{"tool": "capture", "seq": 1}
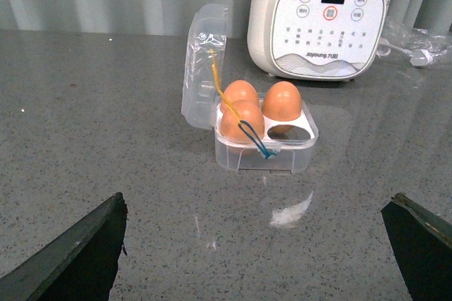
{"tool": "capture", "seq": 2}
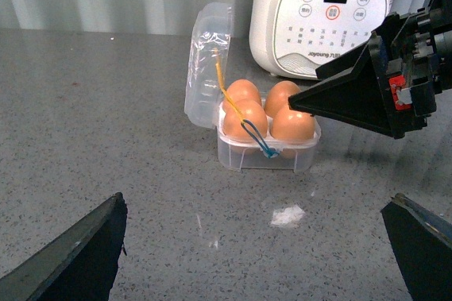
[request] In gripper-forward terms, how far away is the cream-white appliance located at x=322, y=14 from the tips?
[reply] 37.6 cm
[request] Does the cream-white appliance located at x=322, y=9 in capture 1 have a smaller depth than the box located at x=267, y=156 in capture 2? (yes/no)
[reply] No
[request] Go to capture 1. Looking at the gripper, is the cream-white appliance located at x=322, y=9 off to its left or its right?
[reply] Right
